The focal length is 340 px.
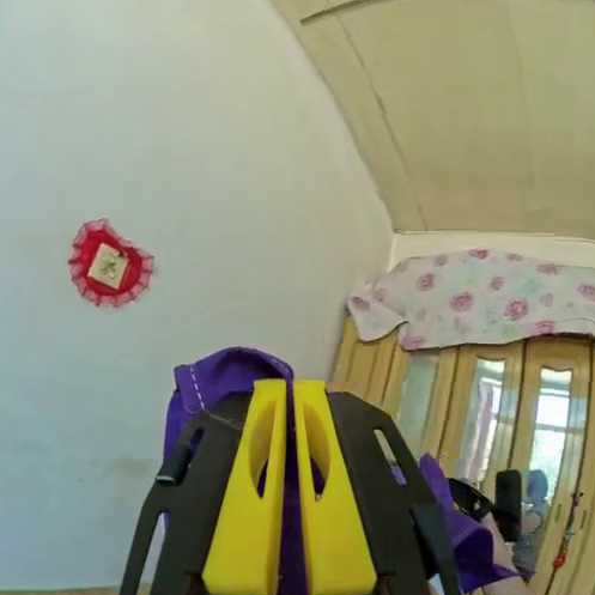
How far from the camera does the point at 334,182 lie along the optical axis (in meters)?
2.349

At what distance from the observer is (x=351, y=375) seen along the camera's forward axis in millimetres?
2223

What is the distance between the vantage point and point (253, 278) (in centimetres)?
165.6

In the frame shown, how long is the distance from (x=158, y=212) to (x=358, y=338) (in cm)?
156.9

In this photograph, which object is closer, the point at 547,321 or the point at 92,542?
the point at 92,542

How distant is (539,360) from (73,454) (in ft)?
7.835

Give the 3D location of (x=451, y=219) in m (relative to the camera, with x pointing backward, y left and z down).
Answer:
(-2.991, -1.410, -0.779)

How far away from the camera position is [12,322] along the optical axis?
0.774 metres

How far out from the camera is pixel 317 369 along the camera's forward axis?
2.169m

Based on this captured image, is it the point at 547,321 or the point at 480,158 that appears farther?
the point at 480,158

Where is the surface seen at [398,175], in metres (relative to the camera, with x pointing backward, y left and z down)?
(-2.802, -0.839, -1.070)

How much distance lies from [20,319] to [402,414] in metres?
2.002

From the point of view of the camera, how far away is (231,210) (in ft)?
5.046

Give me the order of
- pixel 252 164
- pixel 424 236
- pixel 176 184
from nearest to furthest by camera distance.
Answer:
pixel 176 184 → pixel 252 164 → pixel 424 236

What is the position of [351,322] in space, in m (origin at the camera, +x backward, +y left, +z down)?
(-2.406, -0.385, 0.171)

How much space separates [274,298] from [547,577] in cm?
220.0

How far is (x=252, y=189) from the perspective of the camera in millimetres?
1649

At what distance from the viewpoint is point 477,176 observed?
2.481 meters

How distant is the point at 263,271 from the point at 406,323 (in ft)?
3.366

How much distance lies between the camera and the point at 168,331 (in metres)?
1.244

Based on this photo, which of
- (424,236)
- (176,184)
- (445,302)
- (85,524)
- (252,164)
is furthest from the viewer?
(424,236)

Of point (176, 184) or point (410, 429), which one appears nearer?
point (176, 184)

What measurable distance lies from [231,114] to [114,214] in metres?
0.799
